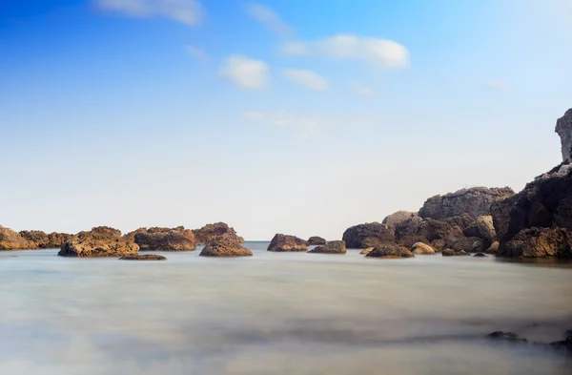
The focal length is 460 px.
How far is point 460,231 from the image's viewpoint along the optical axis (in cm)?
3491

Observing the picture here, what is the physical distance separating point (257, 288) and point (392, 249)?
16205 mm

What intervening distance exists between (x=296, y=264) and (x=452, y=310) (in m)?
13.3

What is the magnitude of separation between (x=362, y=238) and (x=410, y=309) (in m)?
37.4

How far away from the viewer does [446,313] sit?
660 centimetres

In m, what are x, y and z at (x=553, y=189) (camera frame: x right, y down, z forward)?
(14.14, 0.10, 24.06)

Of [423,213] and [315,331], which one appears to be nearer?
[315,331]

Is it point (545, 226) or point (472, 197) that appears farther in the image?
point (472, 197)

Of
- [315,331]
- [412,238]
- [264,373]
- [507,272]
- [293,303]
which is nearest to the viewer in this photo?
[264,373]

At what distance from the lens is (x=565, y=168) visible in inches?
1128

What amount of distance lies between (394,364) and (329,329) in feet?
5.10

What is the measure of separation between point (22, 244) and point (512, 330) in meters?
43.1

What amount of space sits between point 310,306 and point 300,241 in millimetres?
33521

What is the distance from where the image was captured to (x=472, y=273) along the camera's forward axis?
557 inches

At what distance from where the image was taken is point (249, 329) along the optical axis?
554 centimetres

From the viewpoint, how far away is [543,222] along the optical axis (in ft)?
78.3

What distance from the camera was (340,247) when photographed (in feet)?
108

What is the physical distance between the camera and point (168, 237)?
38.1m

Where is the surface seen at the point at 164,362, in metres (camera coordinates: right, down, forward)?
(-1.10, 1.58, 4.13)

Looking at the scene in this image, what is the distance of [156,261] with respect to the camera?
68.7 feet

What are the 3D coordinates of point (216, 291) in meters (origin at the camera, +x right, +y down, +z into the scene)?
(-1.46, 2.20, 9.62)

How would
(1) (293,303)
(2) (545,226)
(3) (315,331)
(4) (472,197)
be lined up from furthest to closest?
(4) (472,197), (2) (545,226), (1) (293,303), (3) (315,331)
